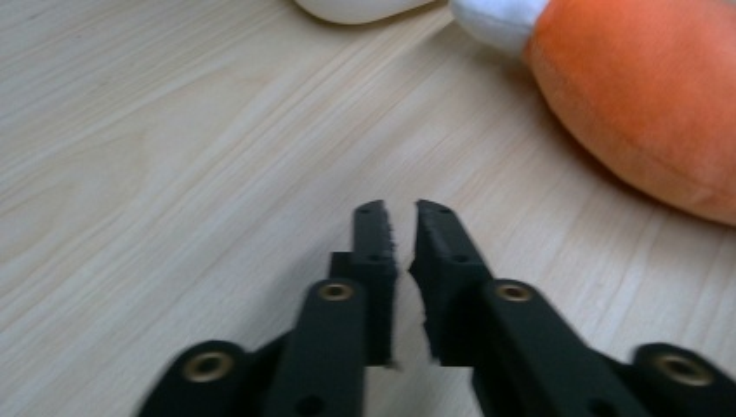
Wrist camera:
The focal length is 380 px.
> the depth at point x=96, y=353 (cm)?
About 11.2 centimetres.
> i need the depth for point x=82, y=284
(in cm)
About 12.0 centimetres.
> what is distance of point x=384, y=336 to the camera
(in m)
About 0.079 metres.
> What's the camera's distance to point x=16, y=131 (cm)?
About 14.5 centimetres.
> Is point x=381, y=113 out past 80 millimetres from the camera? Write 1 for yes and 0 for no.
1
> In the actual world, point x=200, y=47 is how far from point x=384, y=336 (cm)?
About 15.6 centimetres.
